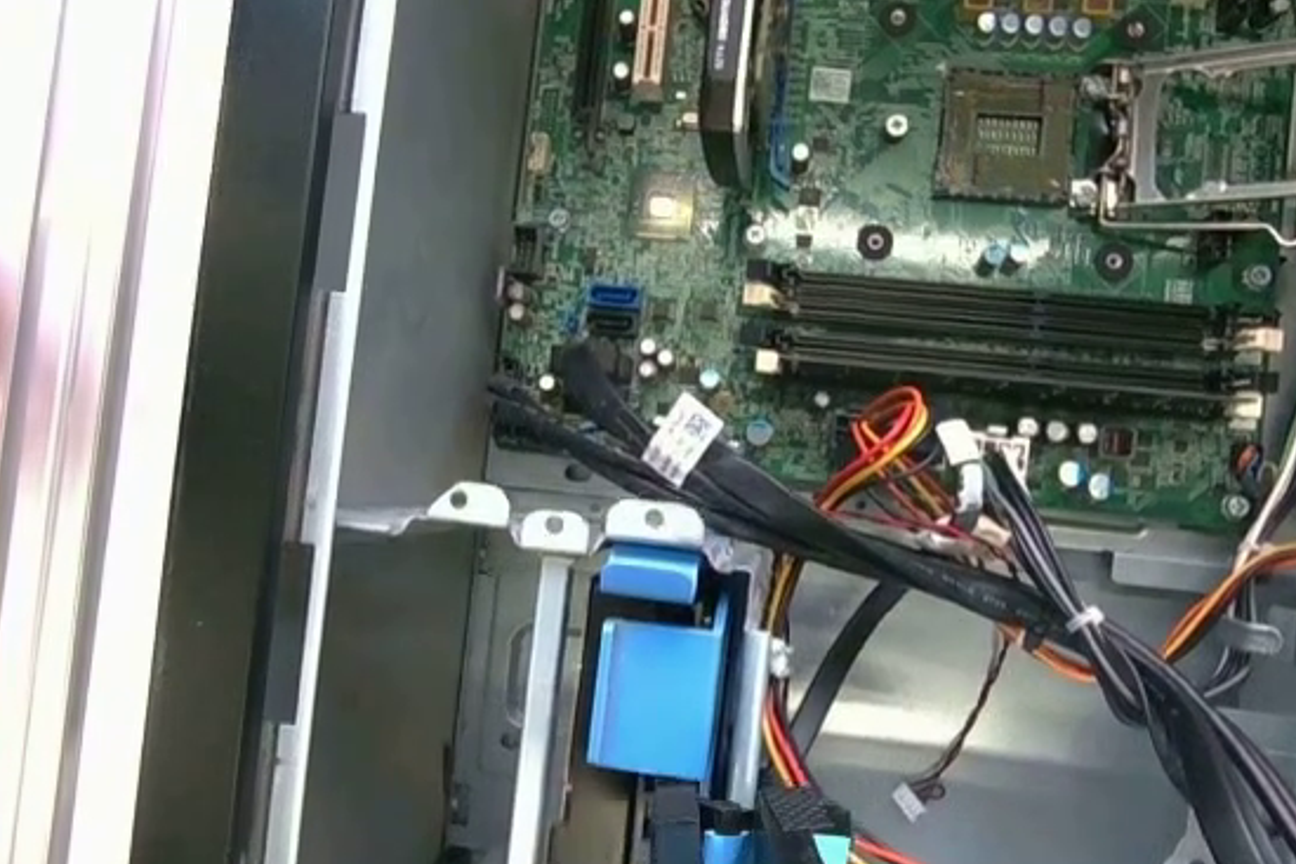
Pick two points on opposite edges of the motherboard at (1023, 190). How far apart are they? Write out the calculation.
Real size ≈ 23.9 cm
Edge pixels: (527, 133), (1295, 222)
Size in pixels = √((1295 − 527)² + (222 − 133)²) = 773 px
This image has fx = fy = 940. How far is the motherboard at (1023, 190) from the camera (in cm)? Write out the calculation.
Distance from the camera = focal length × real size / size in pixels = 940 × 23.9 / 773 = 29.1 cm
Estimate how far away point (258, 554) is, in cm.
15.7
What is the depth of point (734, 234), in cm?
30.8
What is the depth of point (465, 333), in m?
0.272
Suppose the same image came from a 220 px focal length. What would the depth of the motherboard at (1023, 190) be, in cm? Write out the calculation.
Distance from the camera = focal length × real size / size in pixels = 220 × 23.9 / 773 = 6.8 cm
